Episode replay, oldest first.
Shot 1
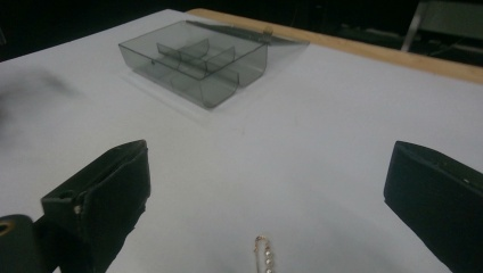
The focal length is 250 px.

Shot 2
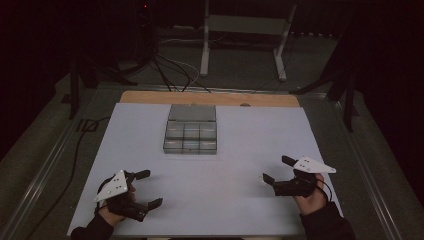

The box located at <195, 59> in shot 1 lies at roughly 394 millimeters from the camera.
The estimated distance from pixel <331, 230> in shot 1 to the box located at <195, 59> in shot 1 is 318 millimeters.
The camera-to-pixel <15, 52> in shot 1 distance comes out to 484 millimeters.
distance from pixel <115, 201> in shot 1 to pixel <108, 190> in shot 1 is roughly 5 millimeters
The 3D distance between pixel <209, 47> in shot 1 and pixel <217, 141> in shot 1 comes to 216 millimeters.
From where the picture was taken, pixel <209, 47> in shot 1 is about 410 millimeters away.
